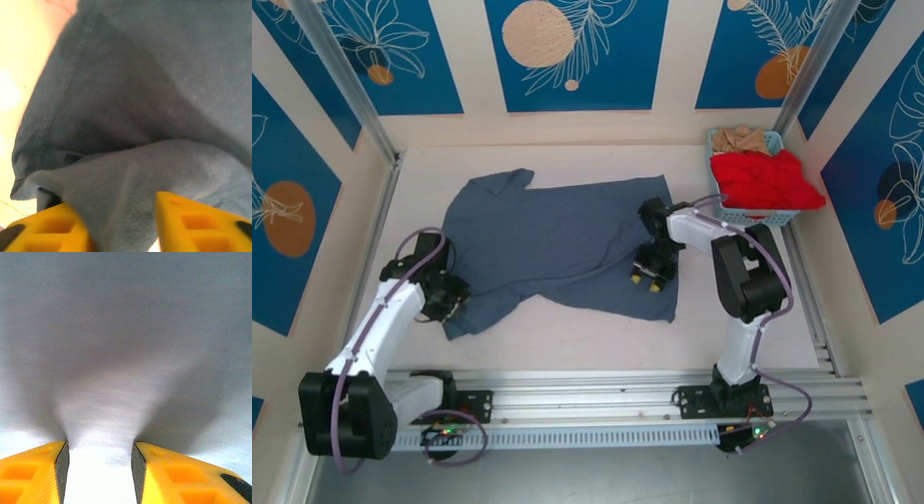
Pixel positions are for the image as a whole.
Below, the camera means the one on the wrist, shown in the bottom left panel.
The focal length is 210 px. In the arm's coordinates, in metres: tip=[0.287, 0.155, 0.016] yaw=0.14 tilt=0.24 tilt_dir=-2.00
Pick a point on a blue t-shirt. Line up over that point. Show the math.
Blue t-shirt: at (99, 357)
Going straight down, the gripper lands at: (101, 447)
Offset right in the image ≈ -0.001 m
Offset up in the image ≈ 0.050 m
Image right, in the arm's axes = (cos(yaw), sin(yaw)) = (cos(0.14), sin(0.14)) = (0.990, 0.140)
Image up, in the arm's axes = (-sin(yaw), cos(yaw)) = (-0.140, 0.990)
Move = offset right * image right + offset up * image up = -0.001 * (0.990, 0.140) + 0.050 * (-0.140, 0.990) = (-0.008, 0.049) m
Goal = tip + move = (0.287, 0.155) + (-0.008, 0.049) = (0.279, 0.204) m
Length of the move = sqrt((-0.008)^2 + 0.049^2) = 0.050 m
Lined up already (within 0.02 m)? 0.050 >= 0.02, so no
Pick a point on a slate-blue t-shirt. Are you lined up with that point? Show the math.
Slate-blue t-shirt: at (99, 331)
Going straight down, the gripper lands at: (101, 447)
Offset right in the image ≈ -0.002 m
Offset up in the image ≈ 0.059 m
Image right, in the arm's axes = (cos(yaw), sin(yaw)) = (cos(0.14), sin(0.14)) = (0.990, 0.140)
Image up, in the arm's axes = (-sin(yaw), cos(yaw)) = (-0.140, 0.990)
Move = offset right * image right + offset up * image up = -0.002 * (0.990, 0.140) + 0.059 * (-0.140, 0.990) = (-0.010, 0.058) m
Goal = tip + move = (0.287, 0.155) + (-0.010, 0.058) = (0.277, 0.213) m
Length of the move = sqrt((-0.010)^2 + 0.058^2) = 0.059 m
Lined up (within 0.02 m)? 0.059 >= 0.02, so no
